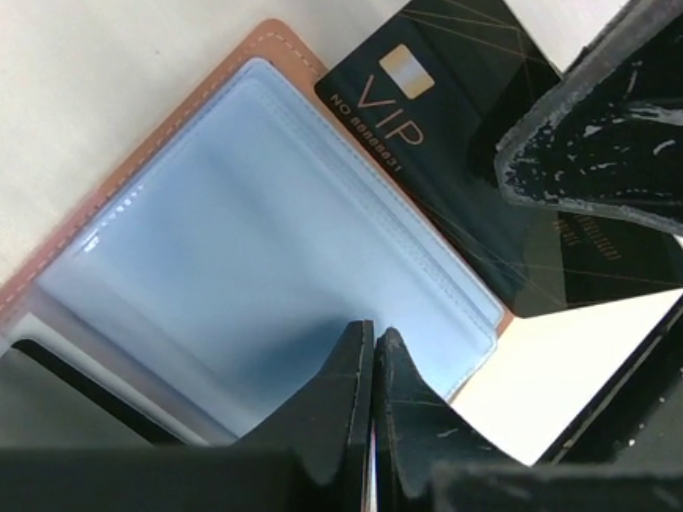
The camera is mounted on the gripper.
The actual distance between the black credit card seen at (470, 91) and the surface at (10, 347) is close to 10.7 cm.
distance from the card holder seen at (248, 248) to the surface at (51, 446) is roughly 5.8 cm
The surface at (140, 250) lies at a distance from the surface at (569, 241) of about 9.5 cm.
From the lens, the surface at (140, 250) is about 13.3 cm away.
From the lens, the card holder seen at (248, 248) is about 14.1 cm away.
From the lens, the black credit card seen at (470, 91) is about 12.6 cm away.
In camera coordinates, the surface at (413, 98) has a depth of 13.4 cm.
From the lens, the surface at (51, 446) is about 12.7 cm away.
